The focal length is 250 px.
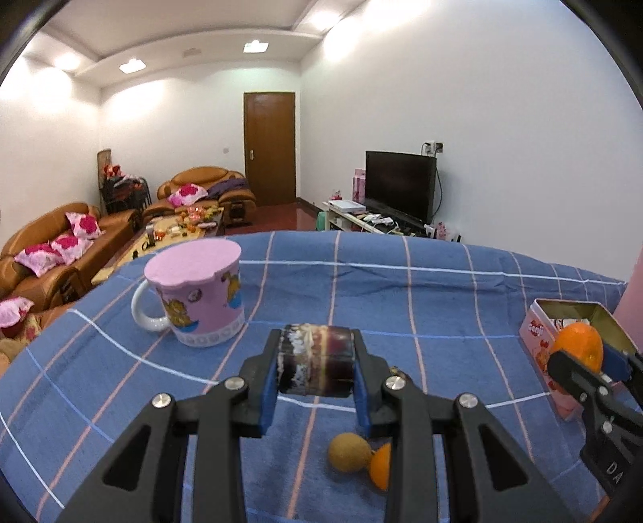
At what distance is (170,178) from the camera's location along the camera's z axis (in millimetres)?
3306

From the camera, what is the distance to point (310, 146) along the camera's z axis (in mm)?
3481

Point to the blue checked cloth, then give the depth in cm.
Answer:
[402,289], 27.6 cm

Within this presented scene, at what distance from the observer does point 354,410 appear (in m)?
0.163

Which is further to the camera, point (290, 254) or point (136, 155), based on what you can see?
point (136, 155)

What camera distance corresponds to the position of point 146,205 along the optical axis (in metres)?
3.141

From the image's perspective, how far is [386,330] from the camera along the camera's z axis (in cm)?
24.1

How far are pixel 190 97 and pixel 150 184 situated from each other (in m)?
1.595

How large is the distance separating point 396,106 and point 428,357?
2.083 m

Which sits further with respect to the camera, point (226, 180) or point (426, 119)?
point (226, 180)

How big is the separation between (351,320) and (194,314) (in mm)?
156

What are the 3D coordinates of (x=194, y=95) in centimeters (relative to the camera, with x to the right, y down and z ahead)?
(-194.9, -293.1, 285.4)

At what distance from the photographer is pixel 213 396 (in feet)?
0.222

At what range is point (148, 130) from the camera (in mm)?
2806

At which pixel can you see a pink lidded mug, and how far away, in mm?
(199, 297), 194 mm

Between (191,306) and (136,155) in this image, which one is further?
(136,155)

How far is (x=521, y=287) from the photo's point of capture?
248 mm

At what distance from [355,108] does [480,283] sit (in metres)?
2.583

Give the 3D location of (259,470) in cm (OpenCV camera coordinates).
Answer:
(-3.5, 12.3, 11.6)
